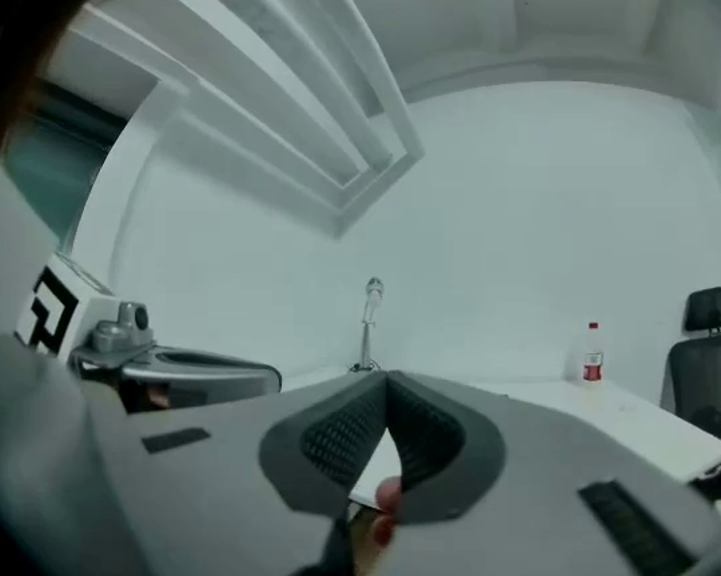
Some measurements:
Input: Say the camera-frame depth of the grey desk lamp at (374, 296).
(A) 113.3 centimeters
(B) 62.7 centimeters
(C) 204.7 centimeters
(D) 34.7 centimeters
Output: B
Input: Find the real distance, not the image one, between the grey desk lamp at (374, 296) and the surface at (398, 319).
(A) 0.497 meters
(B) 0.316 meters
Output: B
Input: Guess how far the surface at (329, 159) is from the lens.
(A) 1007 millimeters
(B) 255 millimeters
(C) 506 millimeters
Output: A
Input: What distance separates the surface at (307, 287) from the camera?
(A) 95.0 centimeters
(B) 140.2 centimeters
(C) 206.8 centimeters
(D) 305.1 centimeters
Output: A
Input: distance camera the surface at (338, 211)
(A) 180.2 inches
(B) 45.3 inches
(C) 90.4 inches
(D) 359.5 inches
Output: B
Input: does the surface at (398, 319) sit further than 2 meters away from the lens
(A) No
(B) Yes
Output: A
